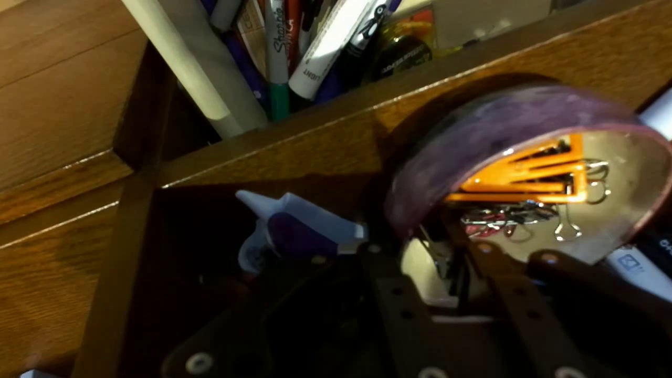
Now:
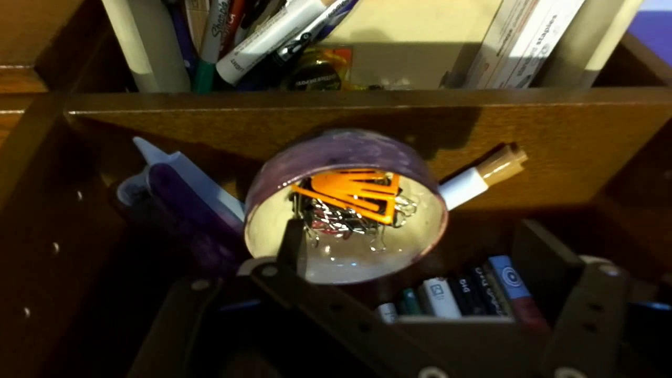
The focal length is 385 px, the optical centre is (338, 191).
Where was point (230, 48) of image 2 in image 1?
[298, 59]
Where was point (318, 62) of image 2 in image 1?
[398, 37]
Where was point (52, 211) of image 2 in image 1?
[178, 307]
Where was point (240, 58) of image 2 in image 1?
[312, 65]
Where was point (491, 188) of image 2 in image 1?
out of view
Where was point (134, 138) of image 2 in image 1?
[237, 193]
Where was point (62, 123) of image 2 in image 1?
[157, 202]
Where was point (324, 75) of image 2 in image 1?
[410, 51]
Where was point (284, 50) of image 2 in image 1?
[359, 37]
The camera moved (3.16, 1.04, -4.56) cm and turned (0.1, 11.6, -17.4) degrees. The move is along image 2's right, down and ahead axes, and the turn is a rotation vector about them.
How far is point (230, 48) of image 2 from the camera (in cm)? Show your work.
Same point in image 1: (298, 59)
Lens distortion: small
Without the rotation = (298, 59) rotated by (-0.1, -11.6, 17.4) degrees = (261, 38)
Shift in x = 261 − 230 = 31 px
Pixels from centre = 261 − 338 = -77 px
Depth = (focal length × move right − pixels from centre × move ahead) ÷ shift = (385 × 3.16 − (-77) × (-4.56)) ÷ 31 = (1216.6 − 351.12) ÷ 31 = 865.48 ÷ 31 = 27.9 cm
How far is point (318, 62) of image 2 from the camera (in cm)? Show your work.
Same point in image 1: (398, 37)
Lens distortion: small
Without the rotation = (398, 37) rotated by (-0.1, -11.6, 17.4) degrees = (363, 54)
Shift in x = 363 − 318 = 45 px
Pixels from centre = 363 − 338 = 25 px
Depth = (focal length × move right − pixels from centre × move ahead) ÷ shift = (385 × 3.16 − 25 × (-4.56)) ÷ 45 = (1216.6 − (-114)) ÷ 45 = 1330.6 ÷ 45 = 29.6 cm
